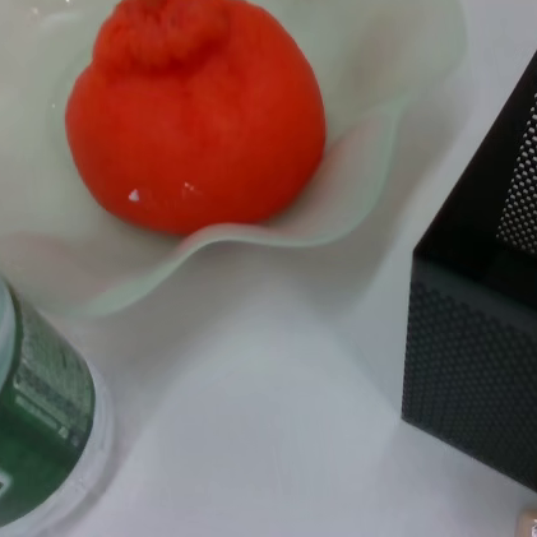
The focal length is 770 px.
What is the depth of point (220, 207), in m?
0.248
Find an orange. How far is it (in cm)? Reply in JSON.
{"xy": [191, 110], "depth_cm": 23.9}
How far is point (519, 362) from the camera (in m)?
0.160
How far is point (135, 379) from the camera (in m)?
0.252
